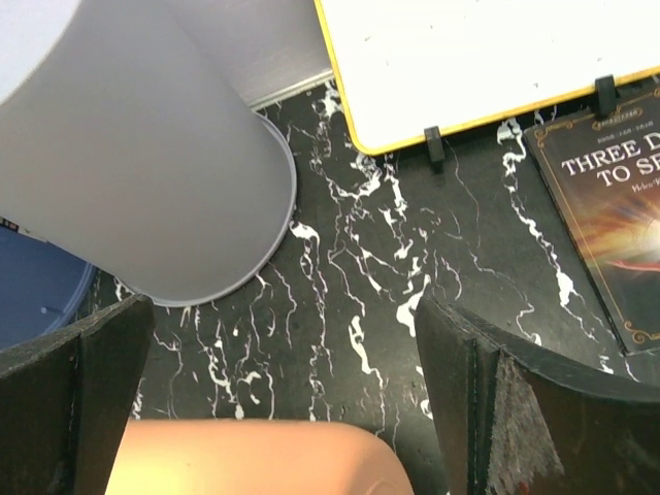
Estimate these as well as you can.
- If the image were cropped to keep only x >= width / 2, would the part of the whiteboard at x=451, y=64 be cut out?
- No
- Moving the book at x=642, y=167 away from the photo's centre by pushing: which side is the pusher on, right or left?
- Left
